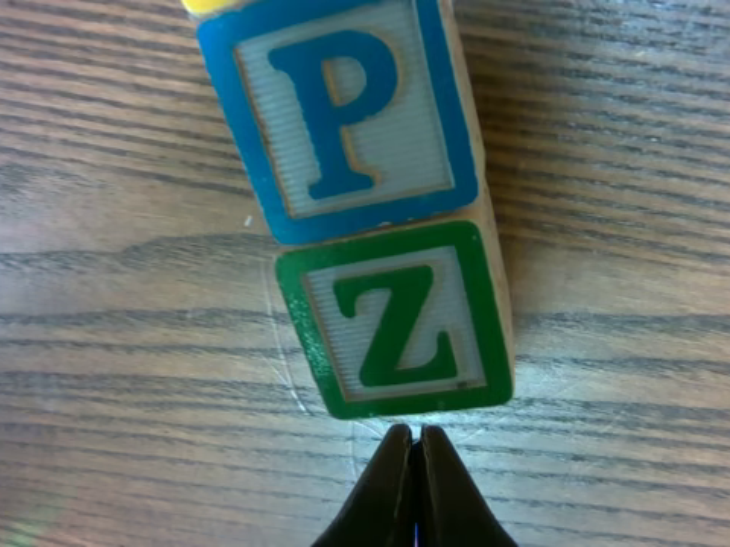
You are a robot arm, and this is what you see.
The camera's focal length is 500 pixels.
Operator: Needed: the hand-frame displacement taking the fingertips to the green block. Give it in centimeters.
Robot: 0.3 centimetres to the left, 3.9 centimetres up, 0.9 centimetres back
